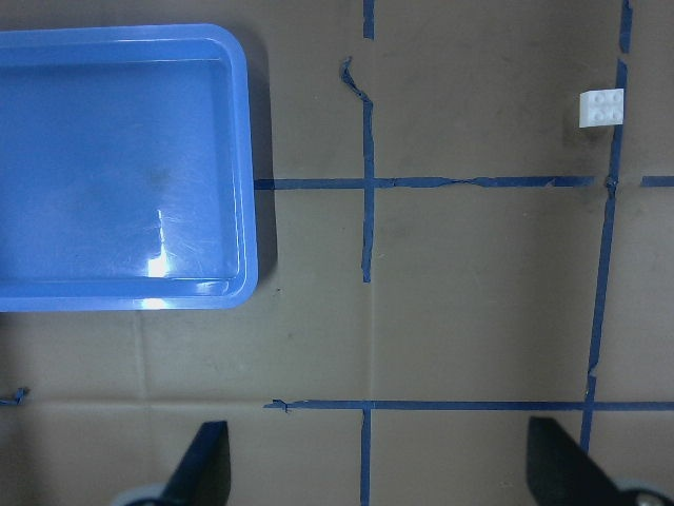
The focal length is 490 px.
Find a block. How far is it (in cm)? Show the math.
Position in the image: (600, 104)
Edge pixels: (601, 90), (601, 125)
Size in the image = 125 − 90 = 35 px
True size ≈ 3.2 cm
Depth = focal length × true size / size in the image = 490 × 3.2 / 35 = 44.8 cm
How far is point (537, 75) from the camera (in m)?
0.459
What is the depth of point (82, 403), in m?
0.544
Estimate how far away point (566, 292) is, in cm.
49.9
